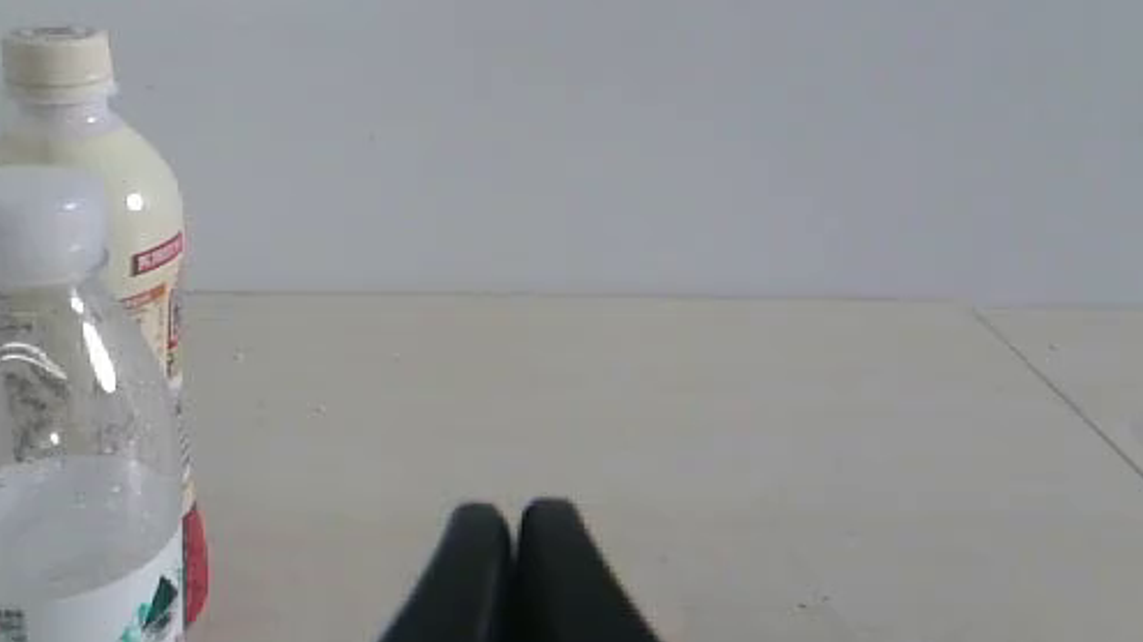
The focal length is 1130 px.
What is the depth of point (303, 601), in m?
0.429
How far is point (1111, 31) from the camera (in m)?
0.649
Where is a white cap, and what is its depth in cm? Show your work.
Position in the image: (33, 222)
Edge pixels: (30, 167), (30, 287)
Span in pixels = 287 − 167 = 120 px
Actual span ≈ 2.7 cm
Distance from the camera = focal length × actual span ÷ span in pixels = 1130 × 2.7 ÷ 120 = 25.4 cm
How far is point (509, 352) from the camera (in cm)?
63.2
